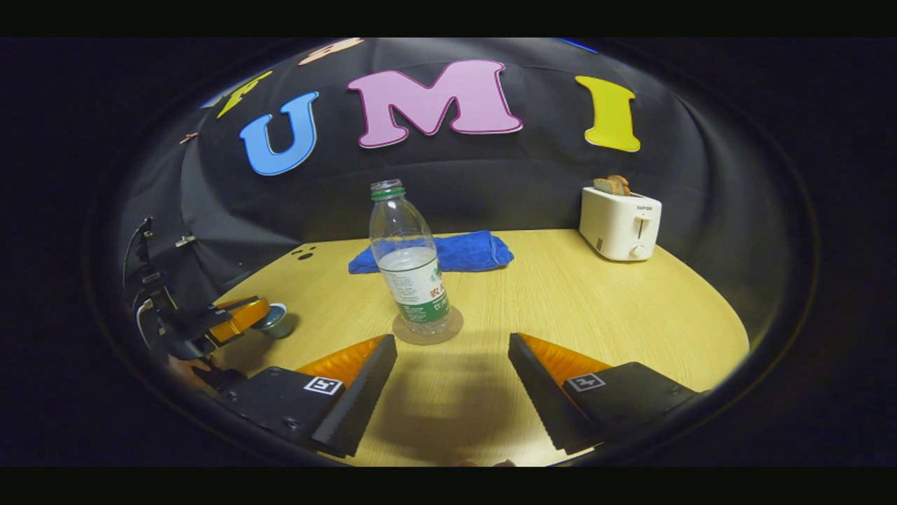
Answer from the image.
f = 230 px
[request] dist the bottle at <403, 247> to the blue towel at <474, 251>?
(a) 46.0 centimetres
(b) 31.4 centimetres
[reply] b
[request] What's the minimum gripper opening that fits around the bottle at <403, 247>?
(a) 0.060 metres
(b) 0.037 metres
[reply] a
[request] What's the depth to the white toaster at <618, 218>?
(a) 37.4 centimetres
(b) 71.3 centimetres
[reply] a
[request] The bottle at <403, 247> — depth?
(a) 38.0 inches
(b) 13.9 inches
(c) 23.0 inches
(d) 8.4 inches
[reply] d
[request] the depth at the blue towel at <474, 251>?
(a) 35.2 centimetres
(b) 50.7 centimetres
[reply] b
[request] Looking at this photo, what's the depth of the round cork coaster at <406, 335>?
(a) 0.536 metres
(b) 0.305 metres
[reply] b
